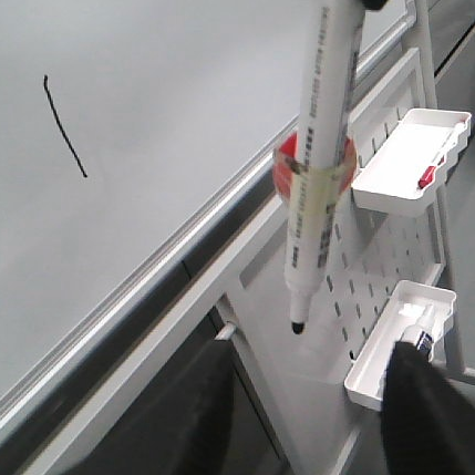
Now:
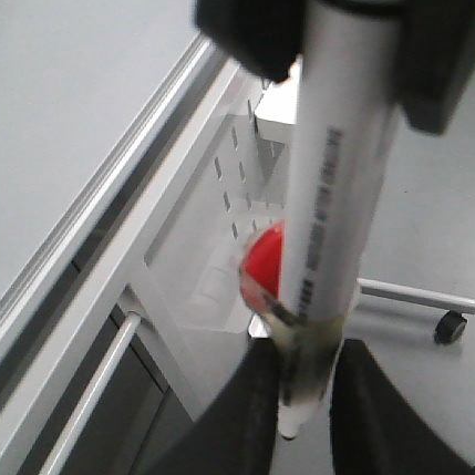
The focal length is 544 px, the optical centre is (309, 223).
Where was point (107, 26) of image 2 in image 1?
[224, 104]
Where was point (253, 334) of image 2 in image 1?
[349, 388]
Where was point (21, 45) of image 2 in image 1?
[163, 111]
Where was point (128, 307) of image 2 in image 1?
[227, 317]
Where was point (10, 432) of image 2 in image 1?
[125, 374]
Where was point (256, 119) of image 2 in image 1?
[353, 190]
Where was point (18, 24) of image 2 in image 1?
[162, 98]
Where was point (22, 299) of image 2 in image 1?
[145, 278]
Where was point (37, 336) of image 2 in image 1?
[153, 311]
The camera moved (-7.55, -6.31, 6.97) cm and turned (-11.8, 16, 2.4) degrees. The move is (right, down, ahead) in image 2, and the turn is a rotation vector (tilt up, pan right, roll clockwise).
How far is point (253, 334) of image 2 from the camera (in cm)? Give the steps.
In image 1: (349, 388)
Lens distortion: small
Without the rotation = (349, 388) rotated by (11.8, -16, -2.4) degrees = (201, 274)
Parallax in y = 274 - 334 = -60 px
Pixels from centre = 274 - 223 = 51 px
Depth = (focal length · move down - pixels from centre · move ahead) / parallax = (544 · (-6.31) - 51 · 6.97) / (-60) = (-3432.64 - 355.47) / (-60) = -3788.11 / (-60) = 63.1 cm
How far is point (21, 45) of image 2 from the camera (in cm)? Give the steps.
In image 1: (163, 111)
Lens distortion: small
Without the rotation = (163, 111) rotated by (11.8, -16, -2.4) degrees = (-46, -27)
Parallax in y = -27 - 45 = -72 px
Pixels from centre = -27 - 223 = -250 px
Depth = (focal length · move down - pixels from centre · move ahead) / parallax = (544 · (-6.31) - (-250) · 6.97) / (-72) = (-3432.64 - (-1742.5)) / (-72) = -1690.14 / (-72) = 23.5 cm
